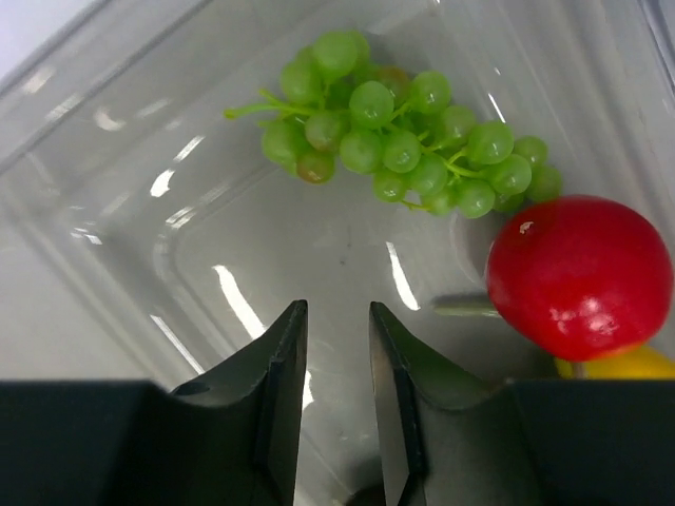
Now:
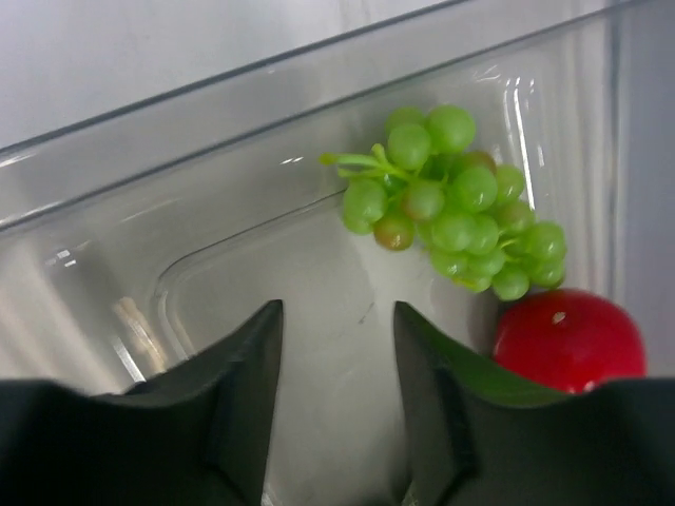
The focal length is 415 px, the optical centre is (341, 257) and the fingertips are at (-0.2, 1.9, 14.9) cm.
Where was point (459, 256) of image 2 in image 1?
[392, 178]
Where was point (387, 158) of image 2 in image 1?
[279, 99]
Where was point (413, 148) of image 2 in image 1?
[296, 82]
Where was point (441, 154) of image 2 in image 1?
[337, 81]
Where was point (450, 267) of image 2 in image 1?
[389, 191]
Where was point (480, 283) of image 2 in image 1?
[438, 203]
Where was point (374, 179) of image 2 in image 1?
[285, 122]
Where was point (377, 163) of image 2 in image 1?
[273, 105]
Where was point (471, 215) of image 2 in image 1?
[373, 132]
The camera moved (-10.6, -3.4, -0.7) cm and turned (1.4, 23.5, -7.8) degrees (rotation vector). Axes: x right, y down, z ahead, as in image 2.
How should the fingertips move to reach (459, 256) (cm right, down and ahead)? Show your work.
In image 1: (392, 178)
Lens distortion: small
Without the rotation = (392, 178) rotated by (-1.4, -23.5, 7.8) degrees = (229, 182)
Disparity in x = 229 - 459 = -230 px
Pixels from centre = 229 - 341 = -112 px
Depth = (focal length × move right - pixels from centre × move ahead) / disparity = (415 × (-10.6) - (-112) × (-0.7)) / (-230) = (-4399 - 78.4) / (-230) = -4477.4 / (-230) = 19.5 cm
Right of the camera = (x - centre x) × depth / focal length = (459 - 341) × 19.5 / 415 = 5.5 cm
Down from the camera = (y - centre y) × depth / focal length = (256 - 257) × 19.5 / 415 = 0.0 cm
From the fingertips = (right, down, depth) - fingertips = (5.5, 0.0, 19.5) - (-0.2, 1.9, 14.9) = (5.7, -1.9, 4.6) cm
Would the fingertips close on that exact spot? no
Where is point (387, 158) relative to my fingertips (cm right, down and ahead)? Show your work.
In image 1: (279, 99)
Lens distortion: small
Without the rotation = (279, 99) rotated by (-1.4, -23.5, 7.8) degrees = (111, 67)
Disparity in x = 111 - 387 = -276 px
Pixels from centre = 111 - 341 = -230 px
Depth = (focal length × move right - pixels from centre × move ahead) / disparity = (415 × (-10.6) - (-230) × (-0.7)) / (-276) = (-4399 - 161) / (-276) = -4560 / (-276) = 16.5 cm
Right of the camera = (x - centre x) × depth / focal length = (387 - 341) × 16.5 / 415 = 1.8 cm
Down from the camera = (y - centre y) × depth / focal length = (158 - 257) × 16.5 / 415 = -3.9 cm
From the fingertips = (right, down, depth) - fingertips = (1.8, -3.9, 16.5) - (-0.2, 1.9, 14.9) = (2.0, -5.8, 1.6) cm
Would the fingertips close on that exact spot? no
